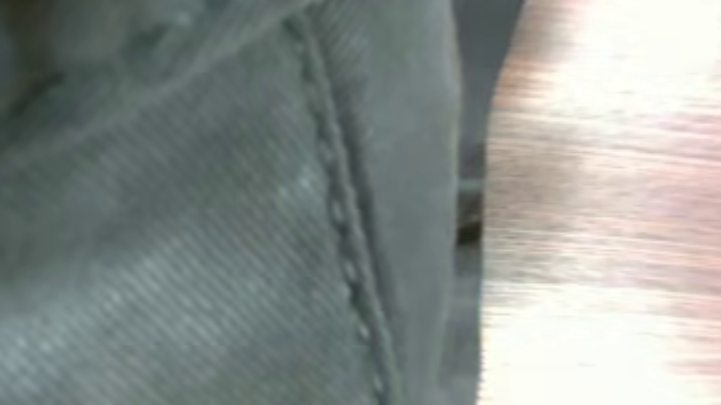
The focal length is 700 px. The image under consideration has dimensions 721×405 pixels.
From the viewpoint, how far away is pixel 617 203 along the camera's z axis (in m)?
0.325

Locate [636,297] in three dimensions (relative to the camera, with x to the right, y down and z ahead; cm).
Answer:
(12.4, 4.3, 34.5)

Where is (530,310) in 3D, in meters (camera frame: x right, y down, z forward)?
(0.074, 0.048, 0.330)

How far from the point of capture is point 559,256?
32.5 centimetres

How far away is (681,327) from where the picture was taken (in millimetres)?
360

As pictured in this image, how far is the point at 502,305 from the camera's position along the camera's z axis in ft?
1.066

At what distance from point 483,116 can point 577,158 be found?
0.049 meters

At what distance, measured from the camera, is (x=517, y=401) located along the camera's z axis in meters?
0.346

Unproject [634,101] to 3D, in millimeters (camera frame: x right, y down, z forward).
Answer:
(112, -42, 310)

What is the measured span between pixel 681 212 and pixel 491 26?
0.425 ft

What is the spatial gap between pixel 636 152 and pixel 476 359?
11.3 cm

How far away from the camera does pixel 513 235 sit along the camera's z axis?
0.314m

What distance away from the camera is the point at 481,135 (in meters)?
0.293

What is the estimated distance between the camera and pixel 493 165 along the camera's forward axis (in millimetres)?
300

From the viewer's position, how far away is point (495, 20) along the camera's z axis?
0.278m
